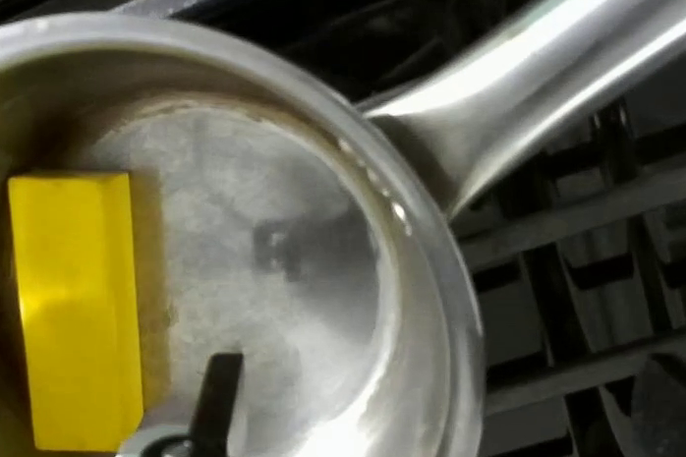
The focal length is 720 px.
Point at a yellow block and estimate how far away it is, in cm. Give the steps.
Pixel: (76, 311)
Edge pixels: (69, 175), (88, 451)
Size in pixels = sqrt((88 - 69)^2 + (451 - 175)^2) = 277 px
Physical size ≈ 8.3 cm
Distance = focal length * physical size / size in pixels = 720 * 8.3 / 277 = 21.6 cm
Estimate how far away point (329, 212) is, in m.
0.222
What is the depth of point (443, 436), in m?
0.161
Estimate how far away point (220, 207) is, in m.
0.225
